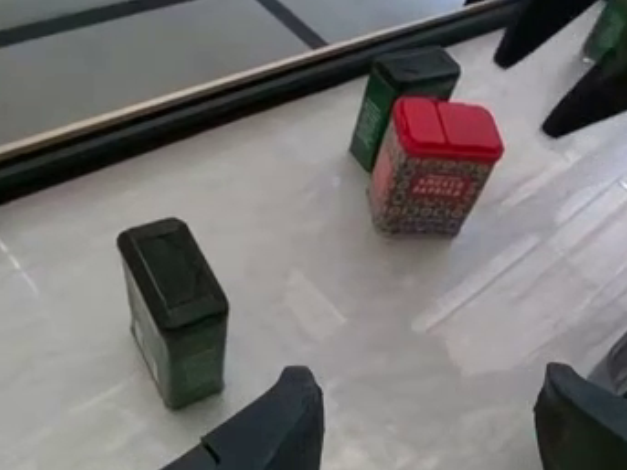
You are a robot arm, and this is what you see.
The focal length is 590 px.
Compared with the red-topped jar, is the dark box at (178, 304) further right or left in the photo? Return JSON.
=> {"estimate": "left"}
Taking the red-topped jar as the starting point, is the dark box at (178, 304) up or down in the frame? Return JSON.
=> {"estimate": "down"}
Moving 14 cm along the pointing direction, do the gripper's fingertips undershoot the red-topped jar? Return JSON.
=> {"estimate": true}
